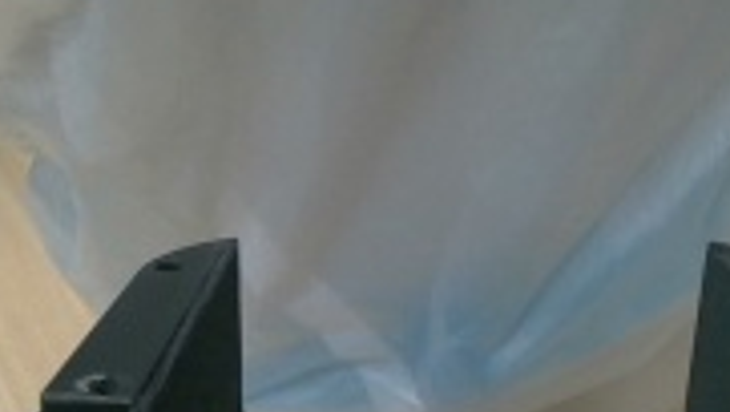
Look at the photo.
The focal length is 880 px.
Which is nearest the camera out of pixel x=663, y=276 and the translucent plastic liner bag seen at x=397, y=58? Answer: The translucent plastic liner bag seen at x=397, y=58
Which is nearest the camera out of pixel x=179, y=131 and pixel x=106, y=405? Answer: Pixel x=106, y=405
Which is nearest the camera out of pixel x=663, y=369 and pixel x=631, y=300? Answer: Pixel x=631, y=300
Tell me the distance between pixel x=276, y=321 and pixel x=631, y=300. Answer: Roughly 0.074 m
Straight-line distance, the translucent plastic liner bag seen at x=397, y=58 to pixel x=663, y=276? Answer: Roughly 0.078 m
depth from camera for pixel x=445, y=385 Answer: Roughly 0.187 m
